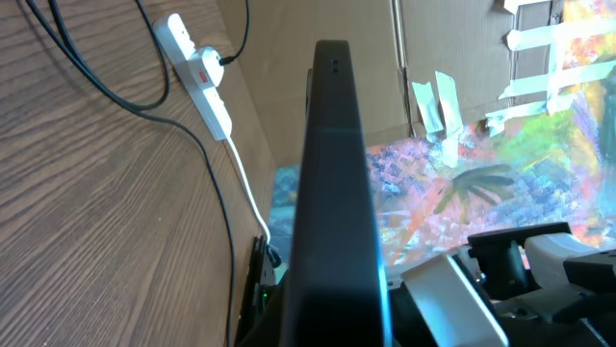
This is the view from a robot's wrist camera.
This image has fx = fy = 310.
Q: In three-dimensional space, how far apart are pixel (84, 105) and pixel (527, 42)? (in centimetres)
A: Around 103.9 cm.
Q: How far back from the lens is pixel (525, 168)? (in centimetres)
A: Around 106.8 cm.
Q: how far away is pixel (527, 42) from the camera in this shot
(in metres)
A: Pixel (527, 42) sits about 0.857 m away.
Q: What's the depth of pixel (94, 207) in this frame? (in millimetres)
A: The depth is 260 mm.
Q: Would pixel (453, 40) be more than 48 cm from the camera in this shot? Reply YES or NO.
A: YES
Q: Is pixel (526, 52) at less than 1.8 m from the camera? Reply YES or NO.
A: YES
